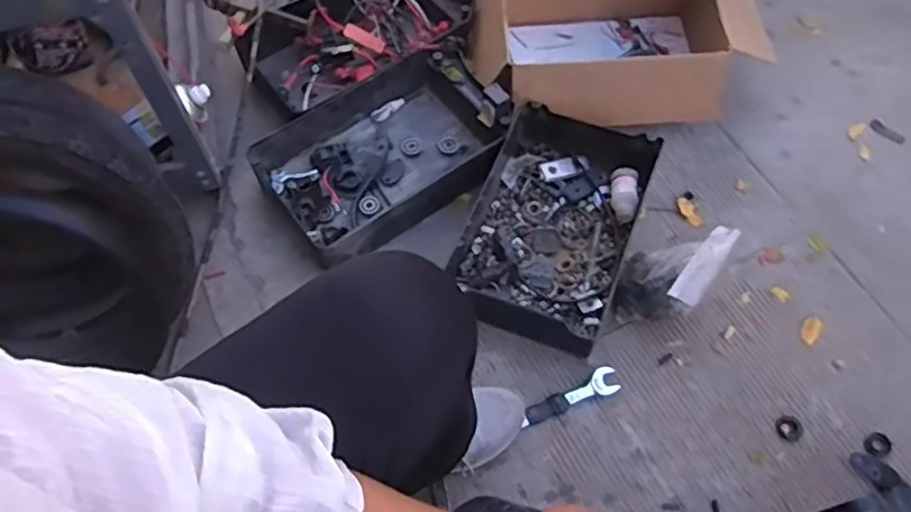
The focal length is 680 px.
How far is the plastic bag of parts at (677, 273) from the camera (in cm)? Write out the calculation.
Opposite edges: (617, 317), (738, 229)
Actual size ~ 19.3 cm
Size in the image = sqrt((738 - 617)**2 + (317 - 229)**2) = 150 px
Depth = focal length * actual size / size in the image = 680 * 19.3 / 150 = 87.5 cm
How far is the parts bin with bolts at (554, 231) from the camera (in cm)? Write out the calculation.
Opposite edges: (586, 124), (512, 333)
Actual size ~ 30.6 cm
Size in the image = sqrt((586 - 512)**2 + (333 - 124)**2) = 222 px
Depth = focal length * actual size / size in the image = 680 * 30.6 / 222 = 93.7 cm
